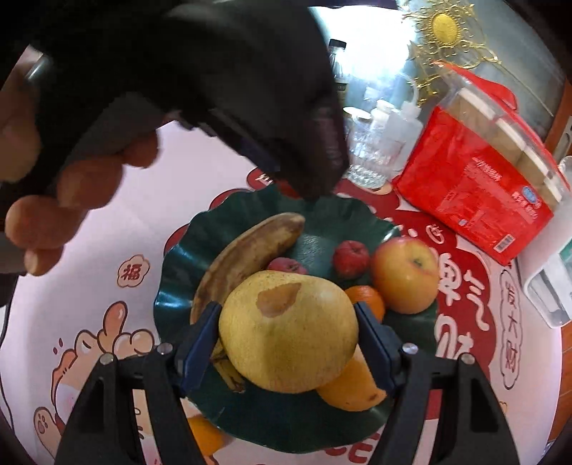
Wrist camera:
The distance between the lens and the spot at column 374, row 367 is 3.0 in.
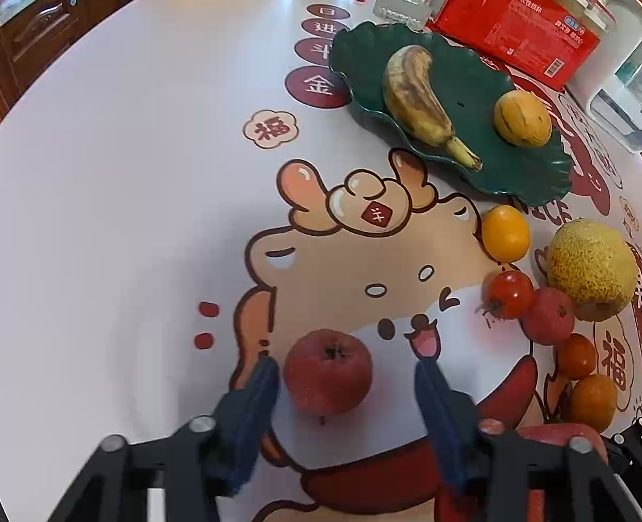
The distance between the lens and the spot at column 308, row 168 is 7.1 in.
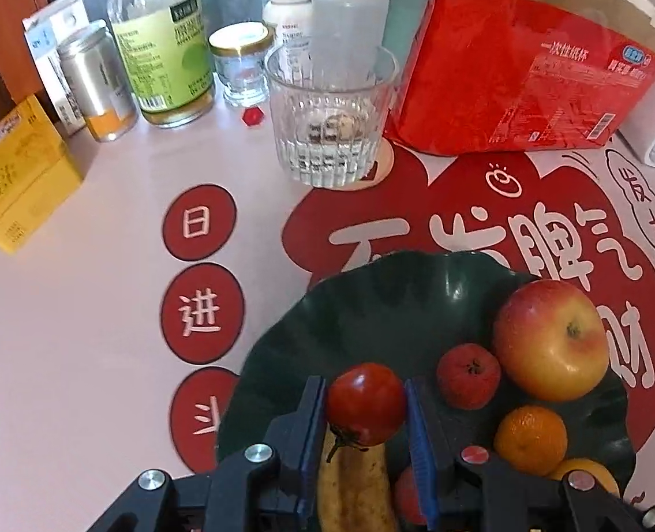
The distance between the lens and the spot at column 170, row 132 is 11.1 in.
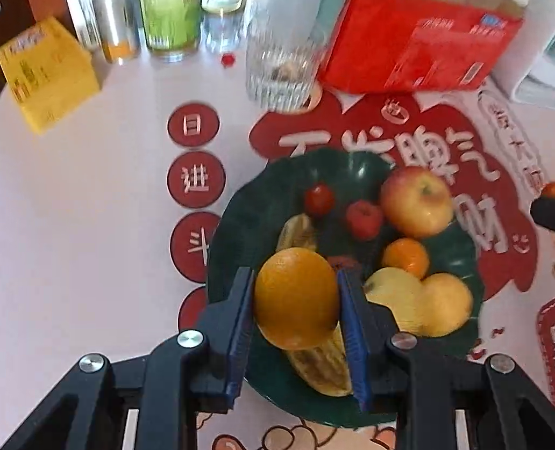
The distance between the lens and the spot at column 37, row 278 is 9.5 in.
